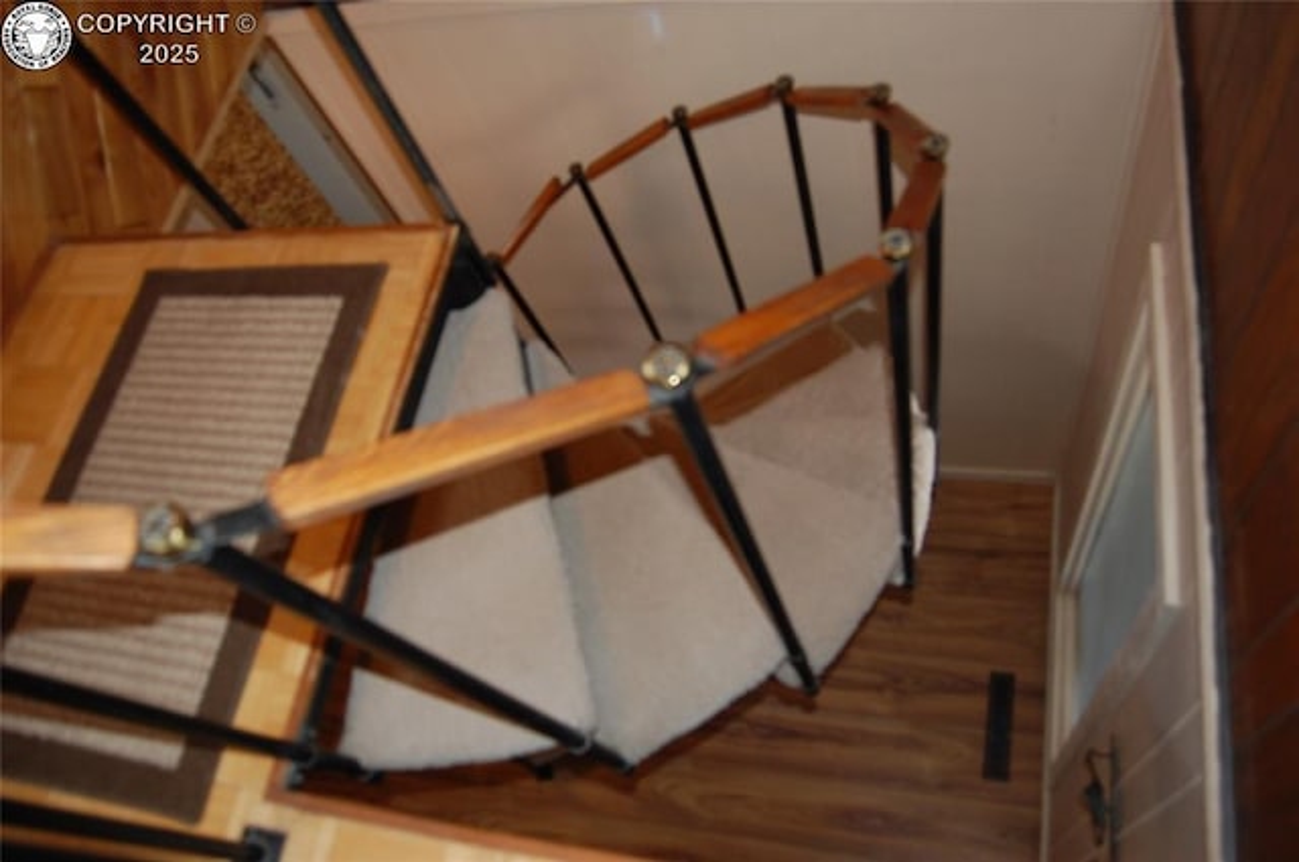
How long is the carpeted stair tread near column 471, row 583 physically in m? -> 0.70
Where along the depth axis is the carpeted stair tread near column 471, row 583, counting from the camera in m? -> 1.78
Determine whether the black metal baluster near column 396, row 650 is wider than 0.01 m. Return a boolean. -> True
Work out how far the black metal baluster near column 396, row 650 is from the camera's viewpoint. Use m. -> 1.27
